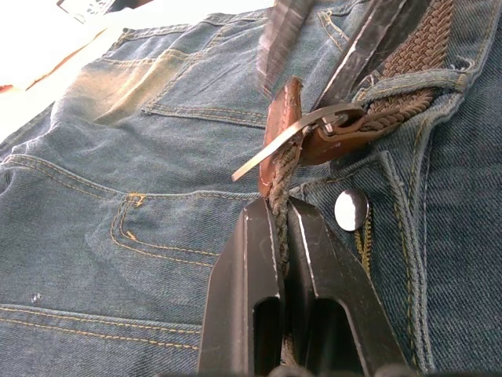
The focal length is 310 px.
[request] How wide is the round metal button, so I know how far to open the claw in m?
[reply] Around 0.012m, I'd say.
